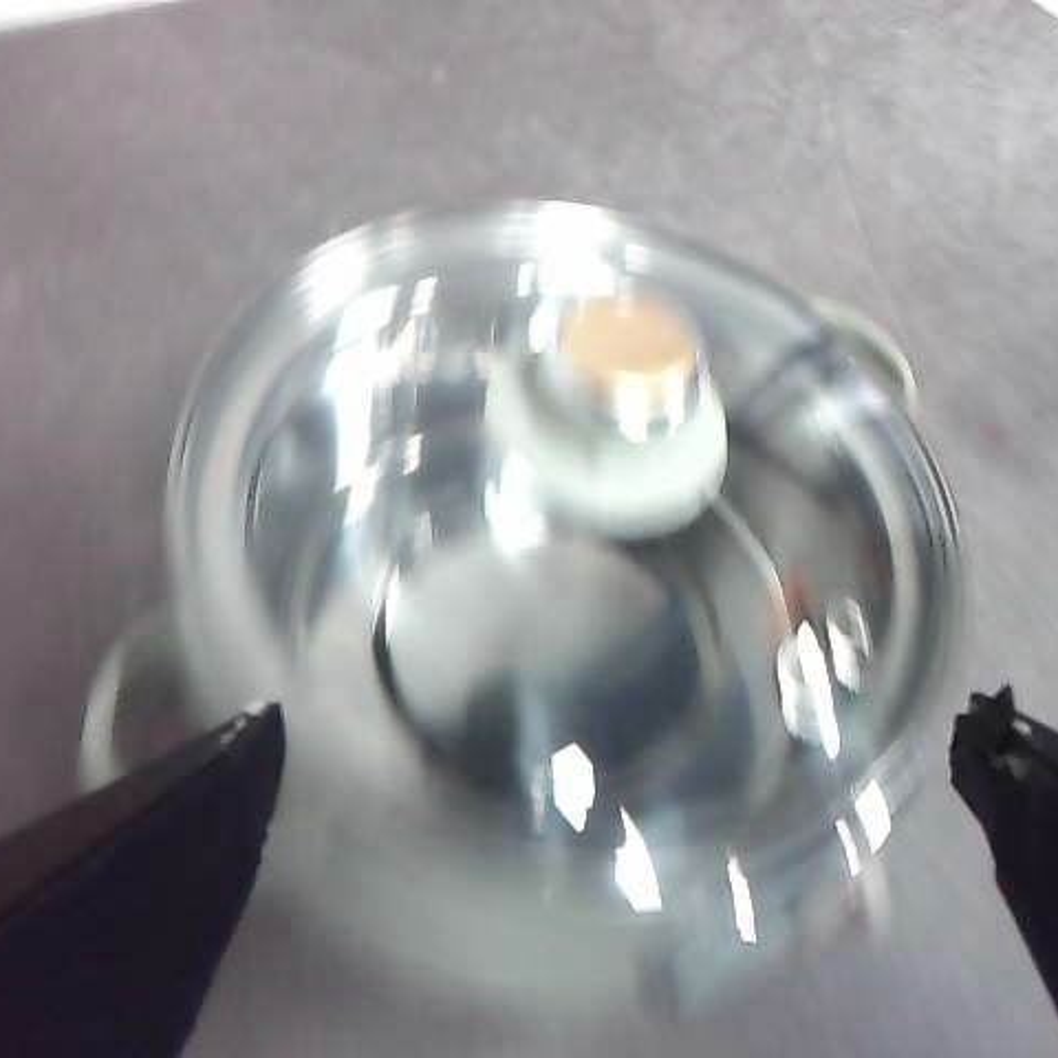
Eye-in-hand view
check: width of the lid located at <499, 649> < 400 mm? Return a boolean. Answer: true
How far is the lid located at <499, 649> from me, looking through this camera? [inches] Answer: Looks like 15.7 in.
